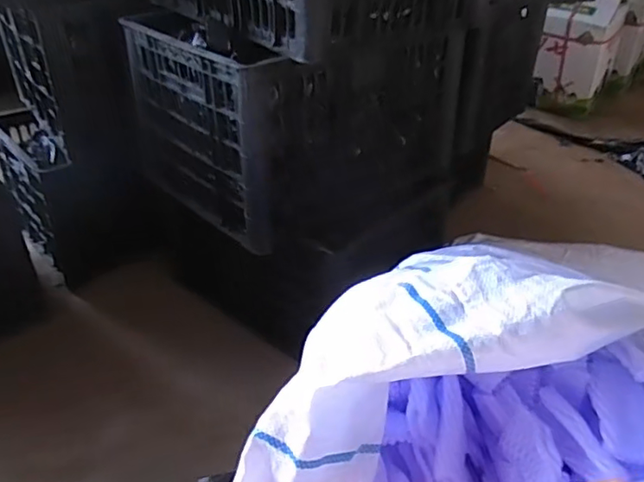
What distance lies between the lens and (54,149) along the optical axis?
4.029 feet

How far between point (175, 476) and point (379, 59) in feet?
2.387

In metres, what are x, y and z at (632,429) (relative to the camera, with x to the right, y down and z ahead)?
(0.259, 0.158, 0.490)

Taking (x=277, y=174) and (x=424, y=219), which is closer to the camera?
(x=277, y=174)

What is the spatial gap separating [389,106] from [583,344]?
0.631 metres

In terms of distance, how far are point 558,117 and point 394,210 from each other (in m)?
1.468

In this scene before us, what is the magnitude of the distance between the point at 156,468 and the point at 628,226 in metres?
1.474

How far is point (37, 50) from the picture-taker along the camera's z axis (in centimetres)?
109.2

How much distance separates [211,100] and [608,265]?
2.316ft

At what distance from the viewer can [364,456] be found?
0.488m

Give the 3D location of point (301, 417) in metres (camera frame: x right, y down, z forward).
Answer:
(-0.016, 0.136, 0.455)

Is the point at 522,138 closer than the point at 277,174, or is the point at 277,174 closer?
the point at 277,174

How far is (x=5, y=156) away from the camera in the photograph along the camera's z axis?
136.3cm

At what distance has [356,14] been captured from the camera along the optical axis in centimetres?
76.6

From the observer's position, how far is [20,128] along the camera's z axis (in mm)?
1410

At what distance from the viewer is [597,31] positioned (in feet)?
6.776

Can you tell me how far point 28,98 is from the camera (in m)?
1.395

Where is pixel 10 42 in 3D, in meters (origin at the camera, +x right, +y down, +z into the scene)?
(-0.676, -0.431, 1.298)

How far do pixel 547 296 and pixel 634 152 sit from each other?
5.573 ft

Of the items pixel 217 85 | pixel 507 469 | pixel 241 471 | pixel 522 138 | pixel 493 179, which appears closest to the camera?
pixel 241 471

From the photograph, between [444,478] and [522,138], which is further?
[522,138]

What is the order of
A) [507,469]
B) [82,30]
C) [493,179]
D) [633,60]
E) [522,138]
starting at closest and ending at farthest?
[507,469] < [82,30] < [493,179] < [522,138] < [633,60]

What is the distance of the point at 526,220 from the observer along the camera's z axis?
169.8 cm
